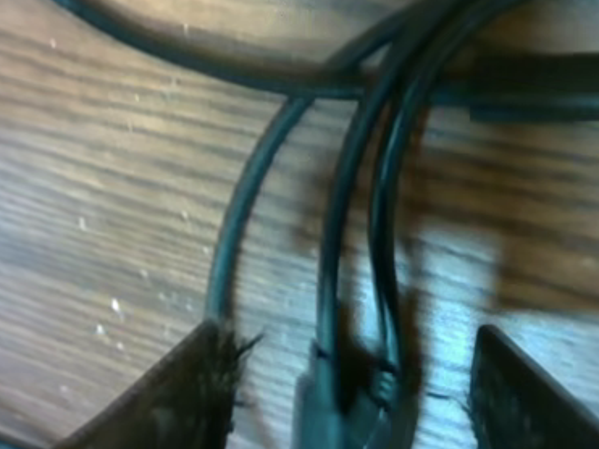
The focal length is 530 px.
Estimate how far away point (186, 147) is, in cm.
11.5
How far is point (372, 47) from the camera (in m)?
0.10
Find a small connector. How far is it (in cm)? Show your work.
Location: (525, 88)
Edge pixels: (564, 55), (565, 120)
Size in pixels = √((565 − 564)² + (120 − 55)²) = 65 px
True size ≈ 1.1 cm
Depth = focal length × true size ÷ size in pixels = 530 × 1.1 ÷ 65 = 9.0 cm
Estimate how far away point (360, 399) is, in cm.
11.4
